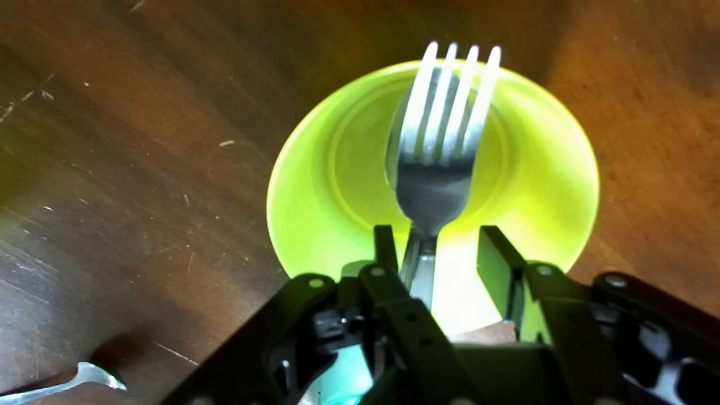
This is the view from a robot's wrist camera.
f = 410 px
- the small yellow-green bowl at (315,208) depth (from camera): 19 centimeters
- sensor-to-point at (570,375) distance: 8 centimeters
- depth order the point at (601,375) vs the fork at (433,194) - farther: The fork at (433,194)
